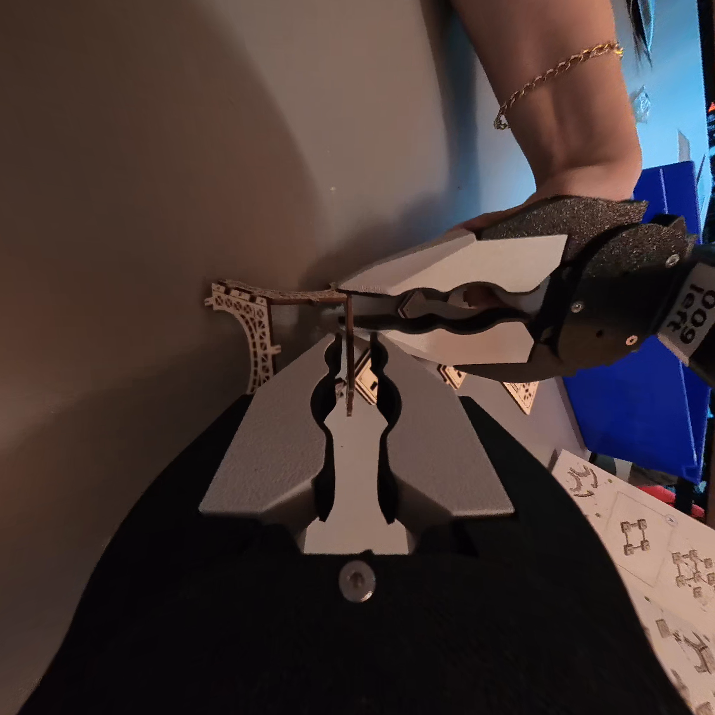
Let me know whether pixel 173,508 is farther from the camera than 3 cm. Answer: Yes.
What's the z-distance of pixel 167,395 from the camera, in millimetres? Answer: 125 mm.
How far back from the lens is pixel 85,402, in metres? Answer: 0.110 m.
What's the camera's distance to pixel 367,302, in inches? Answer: 7.4 in.
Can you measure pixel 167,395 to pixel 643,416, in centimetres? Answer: 43.0 cm.
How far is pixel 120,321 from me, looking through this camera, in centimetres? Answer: 11.7 cm.
